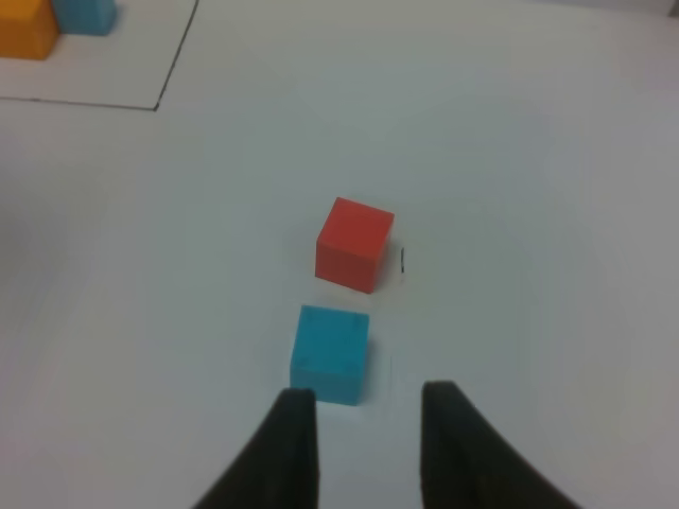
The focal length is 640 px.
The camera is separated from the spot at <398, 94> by 0.56 m.
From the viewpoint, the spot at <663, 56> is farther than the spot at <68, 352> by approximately 0.24 m.
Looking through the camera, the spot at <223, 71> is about 0.56 m away.
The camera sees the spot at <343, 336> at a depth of 0.36 m.
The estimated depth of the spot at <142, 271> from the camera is 0.43 m.
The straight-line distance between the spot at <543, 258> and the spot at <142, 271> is 0.28 m.
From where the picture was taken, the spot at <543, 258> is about 0.46 m away.
